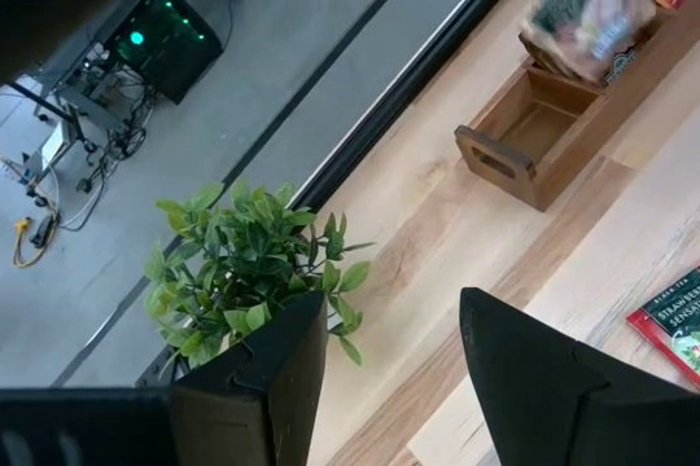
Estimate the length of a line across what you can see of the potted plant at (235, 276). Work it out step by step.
Real size ≈ 15.5 cm
Opposite edges: (147, 276), (366, 276)
Size in pixels = 366 - 147 = 219 px
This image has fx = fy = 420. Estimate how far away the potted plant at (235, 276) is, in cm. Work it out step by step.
Distance = focal length × real size / size in pixels = 420 × 15.5 / 219 = 29.7 cm
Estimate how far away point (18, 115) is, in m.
3.446
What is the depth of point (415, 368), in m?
0.332
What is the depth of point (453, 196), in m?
0.379
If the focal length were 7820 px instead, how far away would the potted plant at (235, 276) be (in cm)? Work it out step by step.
Distance = focal length × real size / size in pixels = 7820 × 15.5 / 219 = 553.5 cm
